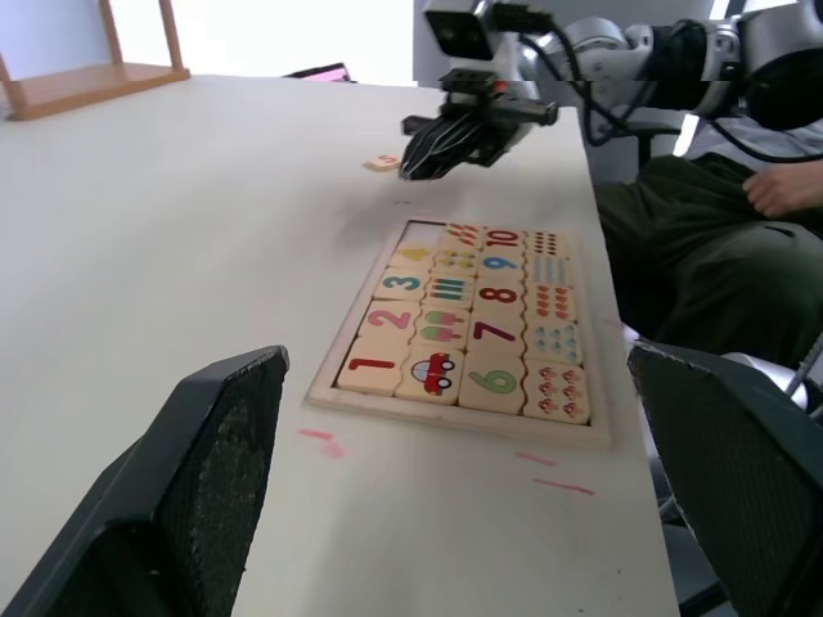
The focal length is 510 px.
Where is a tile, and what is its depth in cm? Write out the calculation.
Pixel: (493, 378)
Opposite edges: (463, 378), (521, 386)
Size in the image = sqrt((521 - 463)^2 + (386 - 378)^2) = 59 px
True size: about 2.7 cm
Depth = focal length * true size / size in the image = 510 * 2.7 / 59 = 23.3 cm
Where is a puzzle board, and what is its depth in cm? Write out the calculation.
Pixel: (467, 333)
Opposite edges: (353, 305), (594, 344)
Size in the image = sqrt((594 - 353)^2 + (344 - 305)^2) = 244 px
True size: about 13.0 cm
Depth = focal length * true size / size in the image = 510 * 13.0 / 244 = 27.2 cm
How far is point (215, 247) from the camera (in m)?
0.34
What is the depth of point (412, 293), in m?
0.29
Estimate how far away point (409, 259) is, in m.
0.33
